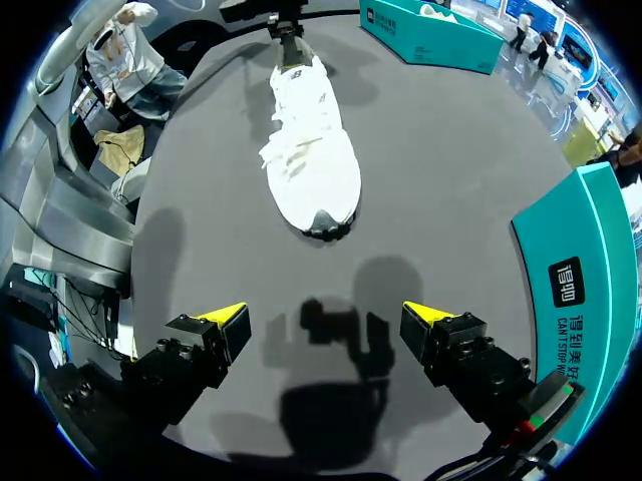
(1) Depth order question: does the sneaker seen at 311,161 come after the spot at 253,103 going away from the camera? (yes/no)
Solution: no
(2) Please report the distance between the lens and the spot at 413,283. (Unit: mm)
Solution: about 208 mm
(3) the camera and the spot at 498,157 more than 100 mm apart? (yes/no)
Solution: yes
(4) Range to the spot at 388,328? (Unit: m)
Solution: about 0.196 m
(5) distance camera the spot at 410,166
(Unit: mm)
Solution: about 257 mm
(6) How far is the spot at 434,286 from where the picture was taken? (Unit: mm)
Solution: about 204 mm
